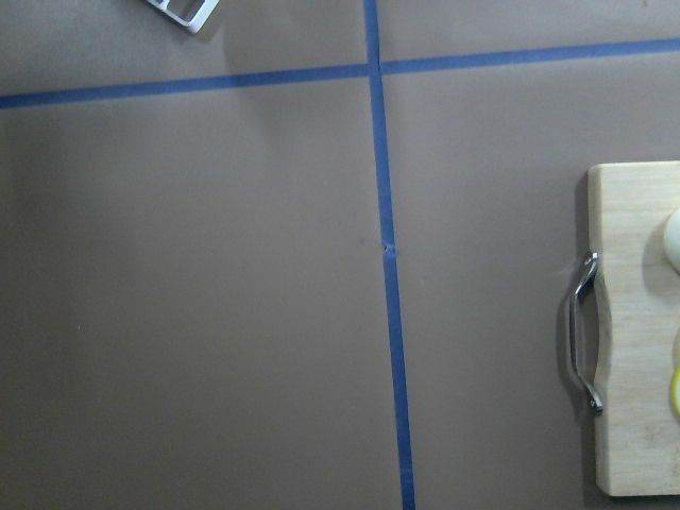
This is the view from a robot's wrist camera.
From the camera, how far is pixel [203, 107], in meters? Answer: 0.367 m
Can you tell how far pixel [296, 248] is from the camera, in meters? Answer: 0.366 m
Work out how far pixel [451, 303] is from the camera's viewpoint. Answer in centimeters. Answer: 36.5 cm
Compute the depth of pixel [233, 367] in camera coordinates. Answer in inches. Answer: 14.5 in
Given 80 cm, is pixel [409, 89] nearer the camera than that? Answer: yes
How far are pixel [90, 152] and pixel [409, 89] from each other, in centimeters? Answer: 24.1 cm
